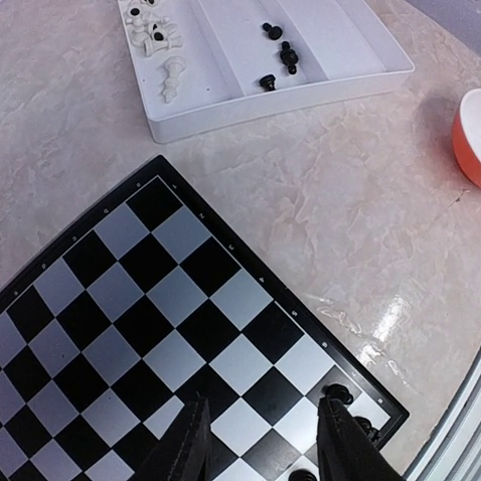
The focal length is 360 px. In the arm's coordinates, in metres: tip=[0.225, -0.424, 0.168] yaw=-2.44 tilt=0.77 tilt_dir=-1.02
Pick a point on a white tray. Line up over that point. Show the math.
White tray: at (352, 58)
Spot straight below the gripper: (233, 377)
Offset right in the picture ≈ 0.127 m
Offset up in the picture ≈ 0.309 m
Picture right, in the arm's axes = (cos(yaw), sin(yaw)) = (cos(-2.44), sin(-2.44)) = (-0.764, -0.645)
Picture up, in the arm's axes = (-sin(yaw), cos(yaw)) = (0.645, -0.764)
Move = offset right × picture right + offset up × picture up = 0.127 × (-0.764, -0.645) + 0.309 × (0.645, -0.764) = (0.102, -0.318) m
Target = tip + move = (0.225, -0.424) + (0.102, -0.318) = (0.327, -0.742) m
Distance to move = √(0.102² + (-0.318)²) = 0.334 m
Lined up before the move (within 0.02 m)? 0.334 ≥ 0.02, so no
